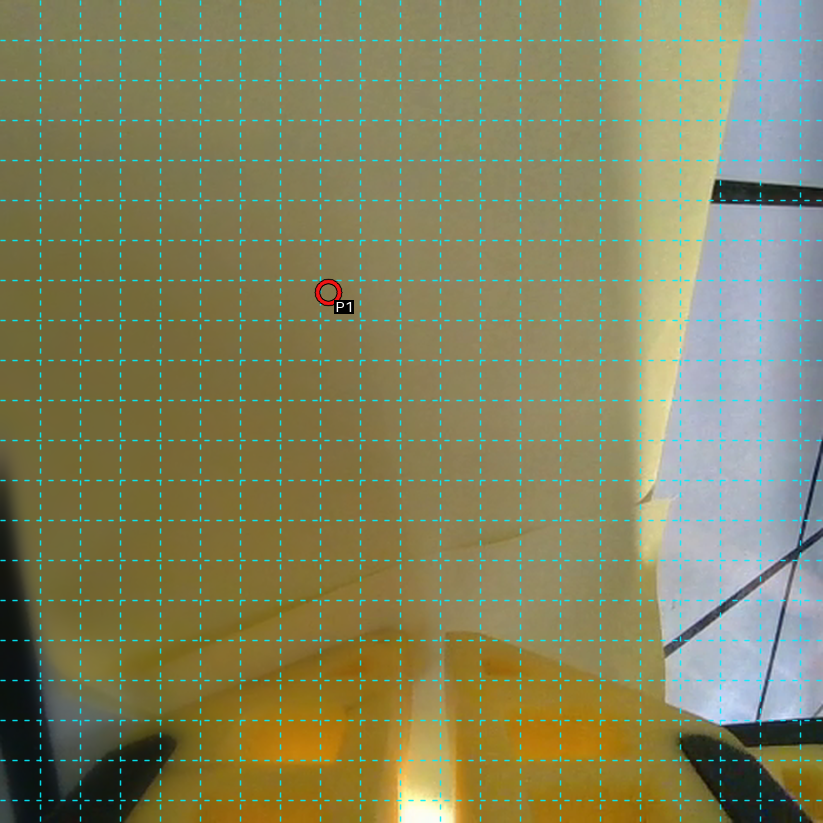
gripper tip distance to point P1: 5.3 centimetres
